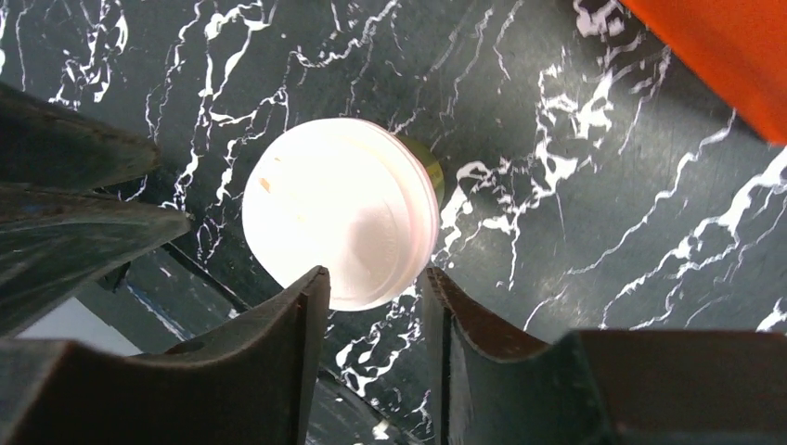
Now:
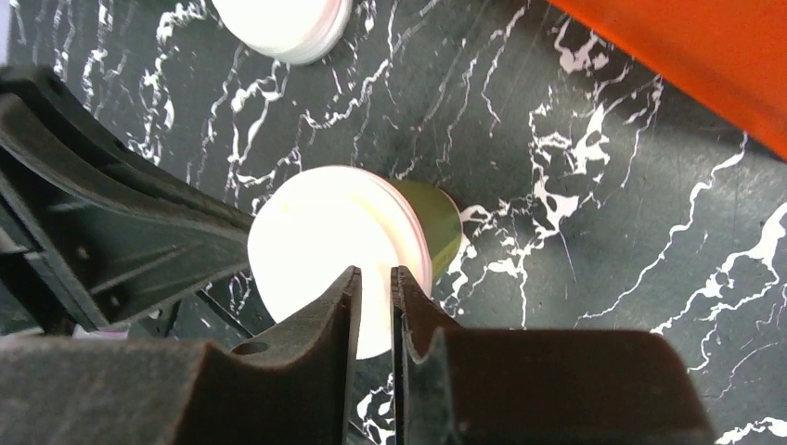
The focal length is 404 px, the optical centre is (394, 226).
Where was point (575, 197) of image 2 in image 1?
[574, 161]
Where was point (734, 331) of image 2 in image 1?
[695, 287]
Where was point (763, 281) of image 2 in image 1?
[725, 245]
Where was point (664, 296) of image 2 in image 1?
[642, 255]
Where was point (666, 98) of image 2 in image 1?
[671, 71]
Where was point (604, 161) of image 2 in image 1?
[606, 128]
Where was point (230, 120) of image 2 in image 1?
[203, 49]
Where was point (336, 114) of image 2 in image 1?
[332, 54]
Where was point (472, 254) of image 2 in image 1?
[468, 210]
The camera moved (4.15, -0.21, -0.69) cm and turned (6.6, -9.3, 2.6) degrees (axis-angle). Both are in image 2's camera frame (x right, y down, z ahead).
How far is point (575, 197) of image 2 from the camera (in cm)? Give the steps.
Match in image 1: (574, 161)
Lens distortion: small
Corrected for the turn = (574, 161) rotated by (-6.6, 9.3, -2.6) degrees = (654, 194)
Disparity in x = 654 − 575 = 79 px
Pixels from centre = 654 − 394 = 260 px
Depth = (focal length × move right − pixels from centre × move ahead) / disparity = (404 × 4.15 − 260 × (-0.69)) / 79 = (1676.6 − (-179.4)) / 79 = 1856 / 79 = 23.5 cm
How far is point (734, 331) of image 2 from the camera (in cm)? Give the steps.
Match in image 1: (695, 287)
Lens distortion: small
Corrected for the turn = (695, 287) rotated by (-6.6, 9.3, -2.6) degrees = (826, 331)
Disparity in x = 826 − 734 = 92 px
Pixels from centre = 826 − 394 = 432 px
Depth = (focal length × move right − pixels from centre × move ahead) / disparity = (404 × 4.15 − 432 × (-0.69)) / 92 = (1676.6 − (-298.08)) / 92 = 1974.68 / 92 = 21.5 cm
